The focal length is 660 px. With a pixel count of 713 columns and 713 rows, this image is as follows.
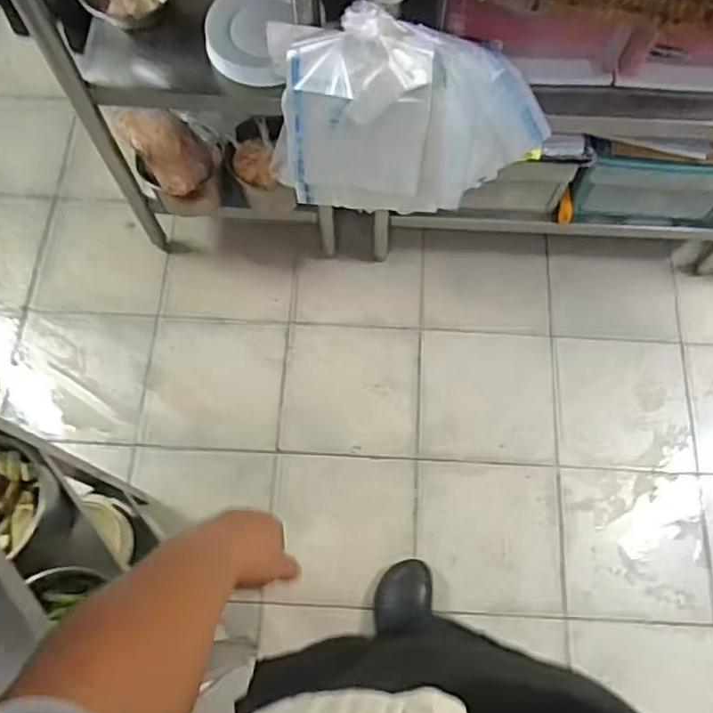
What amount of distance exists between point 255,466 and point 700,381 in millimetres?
1031

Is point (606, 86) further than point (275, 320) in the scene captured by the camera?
No

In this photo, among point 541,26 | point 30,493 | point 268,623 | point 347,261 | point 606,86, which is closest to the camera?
point 30,493

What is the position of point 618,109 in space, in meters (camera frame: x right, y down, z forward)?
(0.474, -0.447, 1.178)

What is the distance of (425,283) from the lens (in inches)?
65.01

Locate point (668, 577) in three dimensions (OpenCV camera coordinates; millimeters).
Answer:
(638, 452, 1331)

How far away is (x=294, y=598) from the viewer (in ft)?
4.340

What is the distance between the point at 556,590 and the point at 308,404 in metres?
0.650

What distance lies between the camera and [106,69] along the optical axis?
1161 millimetres

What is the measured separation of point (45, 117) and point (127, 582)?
67.61 inches

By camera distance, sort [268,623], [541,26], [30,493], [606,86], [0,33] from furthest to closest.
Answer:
[0,33], [268,623], [606,86], [541,26], [30,493]

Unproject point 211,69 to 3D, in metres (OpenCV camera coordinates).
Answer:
(-0.257, -0.509, 1.175)

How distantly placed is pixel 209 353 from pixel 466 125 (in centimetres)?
79.1

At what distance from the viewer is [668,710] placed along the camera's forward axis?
1.249 meters

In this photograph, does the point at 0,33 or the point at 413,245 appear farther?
the point at 0,33

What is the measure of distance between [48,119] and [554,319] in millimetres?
1425

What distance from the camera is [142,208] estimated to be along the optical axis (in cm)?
146.9

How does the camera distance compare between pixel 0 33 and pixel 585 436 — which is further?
pixel 0 33

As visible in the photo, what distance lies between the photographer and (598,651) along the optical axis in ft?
4.141

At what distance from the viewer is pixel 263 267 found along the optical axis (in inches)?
63.85

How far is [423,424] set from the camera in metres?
1.457

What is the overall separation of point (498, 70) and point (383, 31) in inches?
8.82

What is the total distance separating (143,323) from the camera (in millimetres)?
1555
